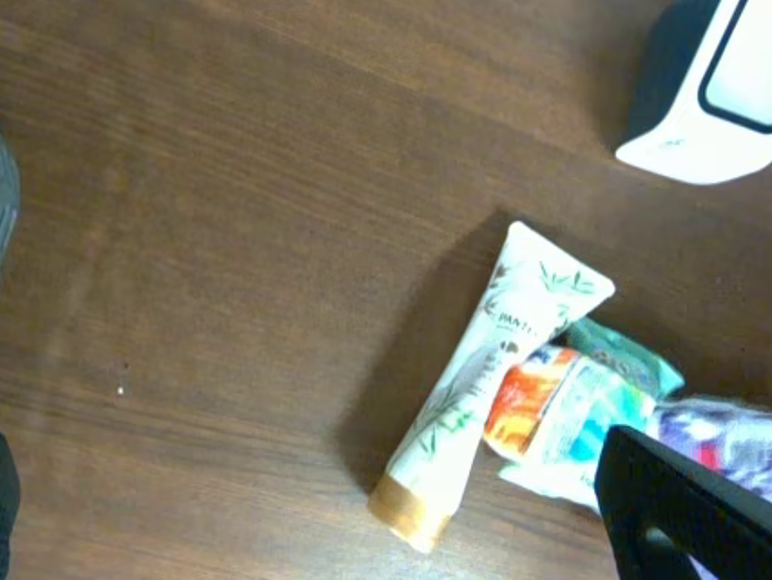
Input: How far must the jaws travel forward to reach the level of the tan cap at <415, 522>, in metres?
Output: Approx. 0.18 metres
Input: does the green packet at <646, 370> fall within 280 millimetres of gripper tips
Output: No
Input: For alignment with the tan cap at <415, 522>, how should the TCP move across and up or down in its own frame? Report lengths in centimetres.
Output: Right: 6 centimetres / down: 23 centimetres
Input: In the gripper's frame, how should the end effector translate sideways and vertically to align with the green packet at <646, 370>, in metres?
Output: Right: 0.22 metres / down: 0.17 metres
